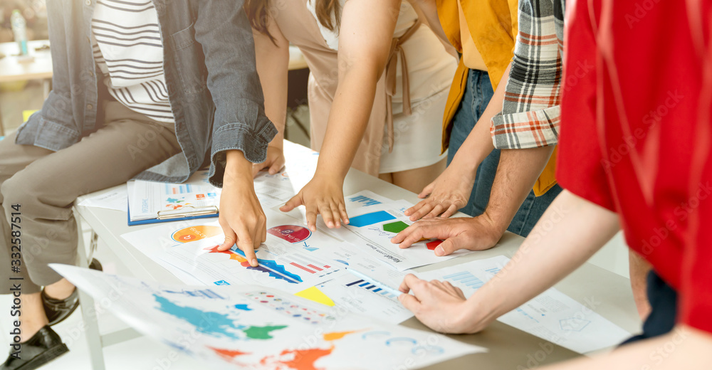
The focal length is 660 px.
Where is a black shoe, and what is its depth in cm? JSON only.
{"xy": [65, 304], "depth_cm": 189.4}
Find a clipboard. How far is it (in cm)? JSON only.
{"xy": [177, 215], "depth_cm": 145.3}
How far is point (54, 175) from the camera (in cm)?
156.2
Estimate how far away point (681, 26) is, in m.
0.696
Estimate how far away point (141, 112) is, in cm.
172.5
